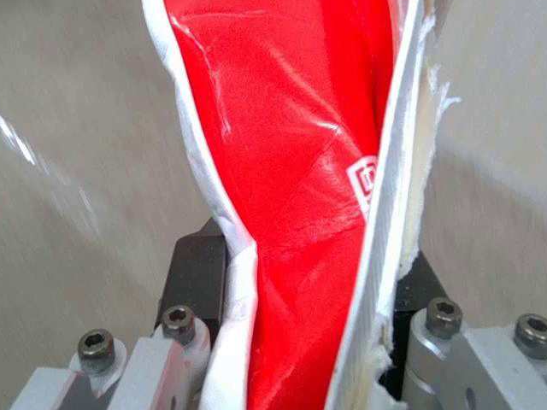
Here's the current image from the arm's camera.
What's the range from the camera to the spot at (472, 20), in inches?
around 24.9 in

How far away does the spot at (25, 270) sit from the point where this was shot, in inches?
around 18.7 in

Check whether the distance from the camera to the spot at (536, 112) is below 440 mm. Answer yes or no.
no

